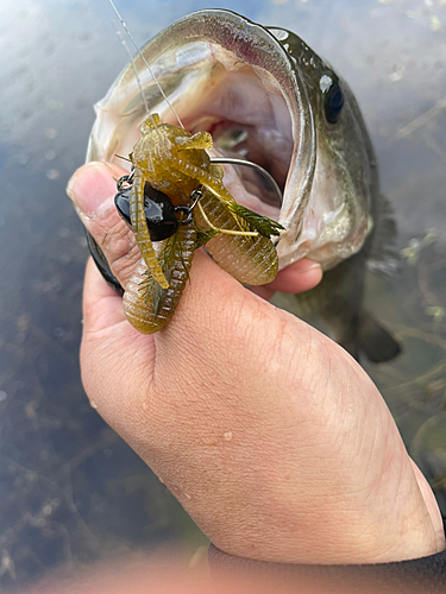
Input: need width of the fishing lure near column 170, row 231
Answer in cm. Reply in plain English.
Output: That'd be about 4.7cm.
